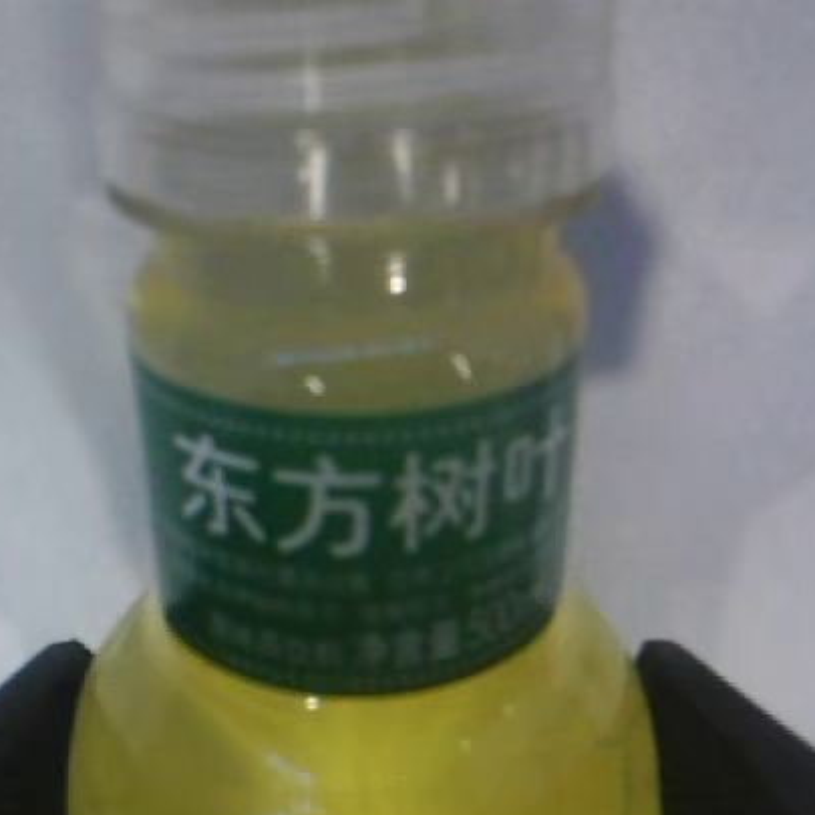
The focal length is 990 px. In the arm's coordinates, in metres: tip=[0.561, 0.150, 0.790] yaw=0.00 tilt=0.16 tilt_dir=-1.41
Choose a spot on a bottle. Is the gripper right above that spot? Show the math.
Bottle: at (363, 735)
Going straight down, the gripper lands at: (356, 594)
Offset right in the picture ≈ -0.001 m
Offset up in the picture ≈ 0.026 m, after correcting for the viewing angle (in raw pixels, the point is below the landing spot)
Picture right, in the arm's axes = (cos(yaw), sin(yaw)) = (cos(0.00), sin(0.00)) = (1.000, 0.000)
Picture up, in the arm's axes = (-sin(yaw), cos(yaw)) = (0.000, 1.000)
Move = offset right * picture right + offset up * picture up = -0.001 * (1.000, 0.000) + 0.026 * (0.000, 1.000) = (-0.001, 0.026) m
Goal = tip + move = (0.561, 0.150) + (-0.001, 0.026) = (0.560, 0.176) m
Length of the move = sqrt((-0.001)^2 + 0.026^2) = 0.026 m
Lined up (within 0.02 m)? 0.026 >= 0.02, so no
